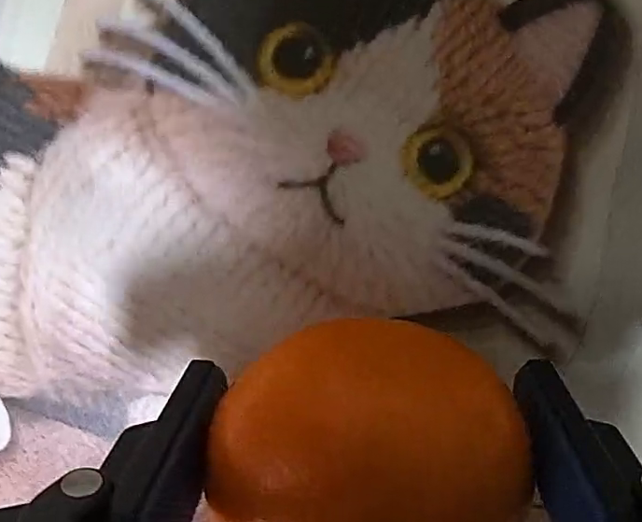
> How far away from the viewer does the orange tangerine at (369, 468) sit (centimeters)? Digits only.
8.5
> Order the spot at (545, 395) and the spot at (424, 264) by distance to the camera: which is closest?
spot at (545, 395)
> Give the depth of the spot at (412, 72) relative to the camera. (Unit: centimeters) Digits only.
12.2
